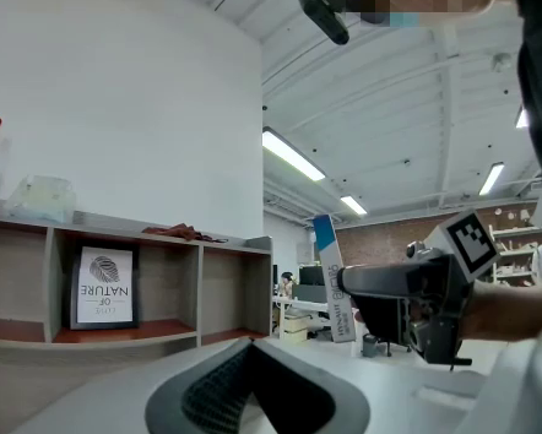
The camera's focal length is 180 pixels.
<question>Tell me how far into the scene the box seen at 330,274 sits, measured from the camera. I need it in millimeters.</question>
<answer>190 mm</answer>
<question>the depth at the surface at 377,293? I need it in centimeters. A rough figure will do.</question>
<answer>15 cm</answer>
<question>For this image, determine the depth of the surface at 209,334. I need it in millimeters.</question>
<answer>493 mm</answer>
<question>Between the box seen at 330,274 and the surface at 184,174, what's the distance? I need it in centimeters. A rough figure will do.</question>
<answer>54 cm</answer>
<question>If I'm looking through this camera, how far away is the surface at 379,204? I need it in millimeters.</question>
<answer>4408 mm</answer>
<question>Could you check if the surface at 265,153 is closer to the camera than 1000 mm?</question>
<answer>no</answer>
